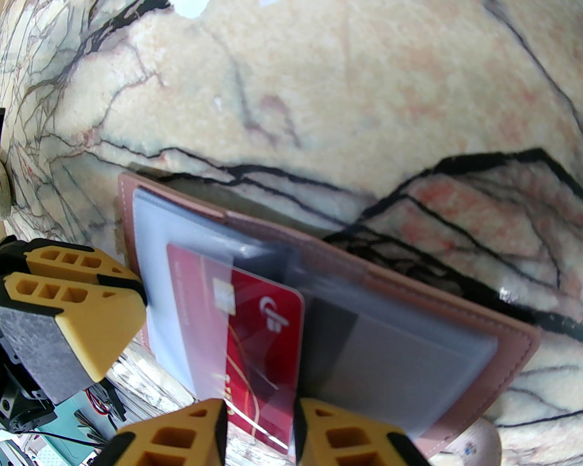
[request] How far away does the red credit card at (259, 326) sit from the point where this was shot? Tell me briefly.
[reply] Somewhere near 86 mm.
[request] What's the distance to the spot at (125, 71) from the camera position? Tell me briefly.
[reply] Somewhere near 103 mm.
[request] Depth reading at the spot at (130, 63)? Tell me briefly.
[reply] Roughly 100 mm.
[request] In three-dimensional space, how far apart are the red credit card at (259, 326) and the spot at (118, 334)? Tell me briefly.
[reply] Straight line: 64 mm.
